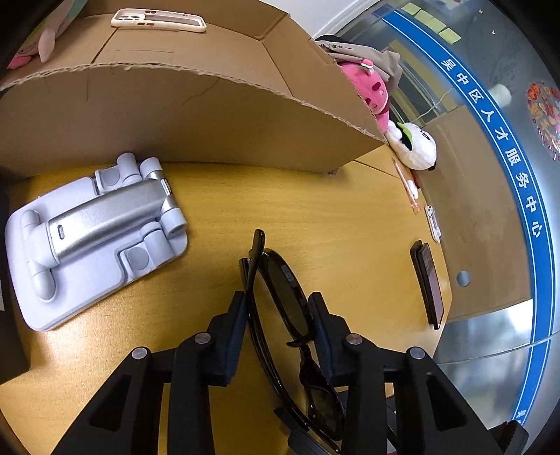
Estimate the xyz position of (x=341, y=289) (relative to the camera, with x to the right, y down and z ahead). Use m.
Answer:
(0.058, 0.044, 0.185)

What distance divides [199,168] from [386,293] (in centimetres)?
24.2

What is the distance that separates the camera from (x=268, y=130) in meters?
0.115

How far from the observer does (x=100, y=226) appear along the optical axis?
0.072 m

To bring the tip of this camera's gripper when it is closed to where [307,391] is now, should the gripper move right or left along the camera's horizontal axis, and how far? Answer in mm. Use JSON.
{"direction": "right", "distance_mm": 20}

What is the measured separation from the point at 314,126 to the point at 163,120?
0.086 meters

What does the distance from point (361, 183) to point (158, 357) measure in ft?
0.990

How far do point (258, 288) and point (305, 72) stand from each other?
280 millimetres

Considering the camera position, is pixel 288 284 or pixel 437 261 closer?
pixel 288 284

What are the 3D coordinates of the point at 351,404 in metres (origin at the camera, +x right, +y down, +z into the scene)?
(0.022, 0.048, 0.047)

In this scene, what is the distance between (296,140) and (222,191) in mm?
62

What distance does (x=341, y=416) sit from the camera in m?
0.093

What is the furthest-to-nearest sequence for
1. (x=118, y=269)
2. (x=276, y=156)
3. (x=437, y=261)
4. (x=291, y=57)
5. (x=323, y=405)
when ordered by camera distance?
(x=437, y=261) > (x=291, y=57) > (x=276, y=156) > (x=323, y=405) > (x=118, y=269)

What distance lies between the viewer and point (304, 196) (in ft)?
0.637

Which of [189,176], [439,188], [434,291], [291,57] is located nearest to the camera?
[189,176]

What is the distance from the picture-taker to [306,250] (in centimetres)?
17.4

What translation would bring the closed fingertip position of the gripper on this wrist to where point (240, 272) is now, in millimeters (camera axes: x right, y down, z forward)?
(-23, -15, 1)

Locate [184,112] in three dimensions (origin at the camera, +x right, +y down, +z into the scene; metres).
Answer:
(-0.042, -0.058, 0.079)

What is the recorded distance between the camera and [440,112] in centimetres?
48.2

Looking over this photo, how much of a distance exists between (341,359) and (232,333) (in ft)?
0.143

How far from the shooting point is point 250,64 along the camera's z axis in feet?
0.727

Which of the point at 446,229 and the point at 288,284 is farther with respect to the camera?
the point at 446,229

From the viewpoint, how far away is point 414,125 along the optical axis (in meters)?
0.482

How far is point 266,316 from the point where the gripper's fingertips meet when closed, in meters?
0.016

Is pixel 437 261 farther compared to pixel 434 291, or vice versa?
pixel 437 261

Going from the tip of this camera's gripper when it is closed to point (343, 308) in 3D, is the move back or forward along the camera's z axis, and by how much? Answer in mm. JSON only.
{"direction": "forward", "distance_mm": 49}

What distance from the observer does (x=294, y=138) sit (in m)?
0.130
